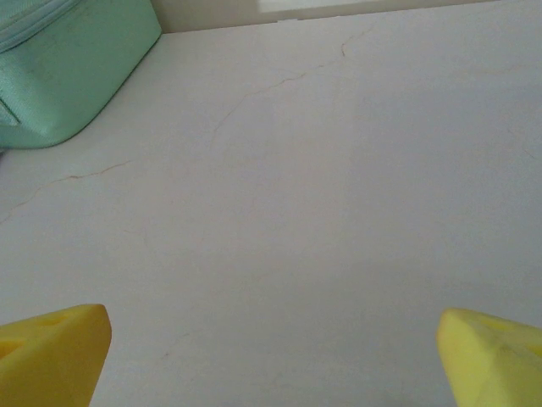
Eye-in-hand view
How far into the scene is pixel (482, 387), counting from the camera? 7.6 cm.
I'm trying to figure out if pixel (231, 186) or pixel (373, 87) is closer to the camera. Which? Pixel (231, 186).
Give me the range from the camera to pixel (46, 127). 26.5 cm.
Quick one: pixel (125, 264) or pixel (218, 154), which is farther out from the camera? Pixel (218, 154).
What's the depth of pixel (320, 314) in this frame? 16.1 cm.
